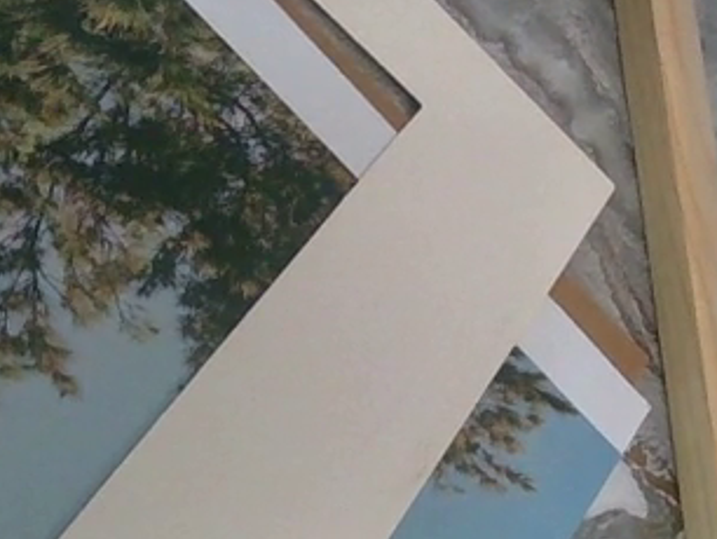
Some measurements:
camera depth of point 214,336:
18.1 cm.
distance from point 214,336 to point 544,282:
8.1 cm.
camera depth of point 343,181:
20.2 cm.
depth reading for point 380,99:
21.3 cm.
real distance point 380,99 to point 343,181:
2.3 cm.
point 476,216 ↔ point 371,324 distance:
3.9 cm.
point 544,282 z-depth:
21.6 cm.
